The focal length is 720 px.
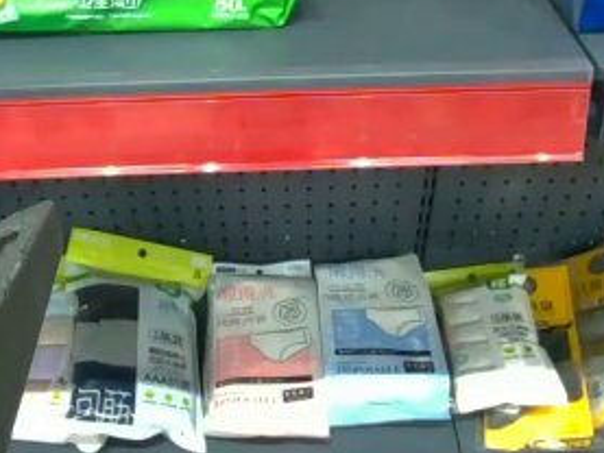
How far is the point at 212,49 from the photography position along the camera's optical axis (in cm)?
38.3

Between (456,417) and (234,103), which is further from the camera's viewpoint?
(456,417)

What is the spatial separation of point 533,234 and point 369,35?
20.13 inches

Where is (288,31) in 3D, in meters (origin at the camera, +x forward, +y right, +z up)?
(0.399, -0.008, 0.107)

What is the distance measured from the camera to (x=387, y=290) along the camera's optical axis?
77.6 cm

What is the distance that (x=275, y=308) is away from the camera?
0.755 m

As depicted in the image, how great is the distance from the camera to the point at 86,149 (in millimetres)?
355

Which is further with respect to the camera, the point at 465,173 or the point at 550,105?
the point at 465,173

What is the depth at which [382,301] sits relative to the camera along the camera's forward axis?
2.510ft

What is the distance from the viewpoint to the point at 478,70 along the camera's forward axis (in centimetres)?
35.9

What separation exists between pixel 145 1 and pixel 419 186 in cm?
45.2

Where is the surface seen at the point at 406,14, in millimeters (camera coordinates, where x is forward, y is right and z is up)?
(415, 58, 121)

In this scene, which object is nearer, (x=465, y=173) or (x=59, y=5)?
(x=59, y=5)

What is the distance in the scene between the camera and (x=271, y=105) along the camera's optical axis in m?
0.353

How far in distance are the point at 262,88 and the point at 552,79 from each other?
14.2 cm

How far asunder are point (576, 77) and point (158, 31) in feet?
0.730

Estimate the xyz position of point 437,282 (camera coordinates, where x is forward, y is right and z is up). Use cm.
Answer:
(81.8, 15.1, -6.4)

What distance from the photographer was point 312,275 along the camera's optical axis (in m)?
0.802

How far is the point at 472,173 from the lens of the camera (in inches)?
30.73

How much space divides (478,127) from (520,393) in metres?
0.399

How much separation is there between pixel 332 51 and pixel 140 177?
42.1cm
